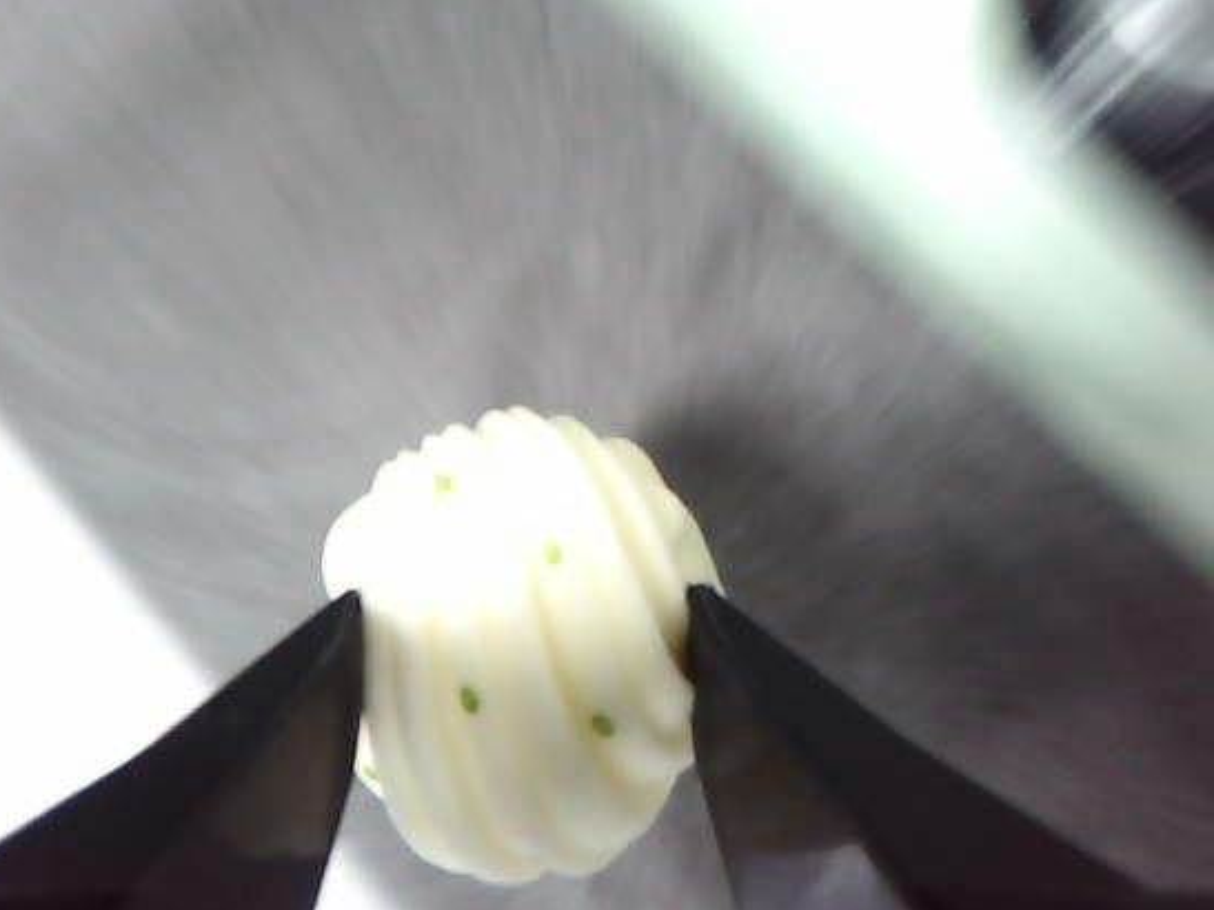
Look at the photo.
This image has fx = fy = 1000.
How long is the round pleated bun, as best you can tell (centimeters)? roughly 5.6 centimeters
The round pleated bun — how wide is it in reality (centimeters)? roughly 3.7 centimeters
